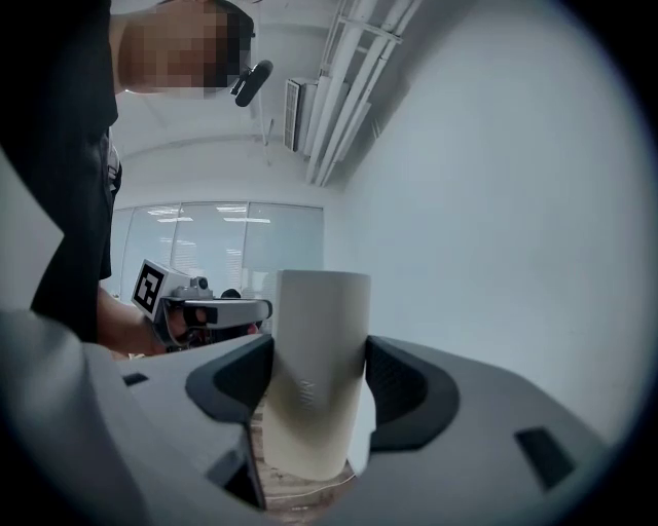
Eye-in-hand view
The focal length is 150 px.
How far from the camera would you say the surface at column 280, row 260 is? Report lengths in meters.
2.08
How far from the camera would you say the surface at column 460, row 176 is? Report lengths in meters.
0.59
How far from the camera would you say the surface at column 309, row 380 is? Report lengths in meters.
0.07
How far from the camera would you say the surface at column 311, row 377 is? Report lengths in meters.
0.07
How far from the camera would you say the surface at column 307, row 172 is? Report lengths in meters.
2.05
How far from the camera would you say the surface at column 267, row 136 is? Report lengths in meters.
1.80
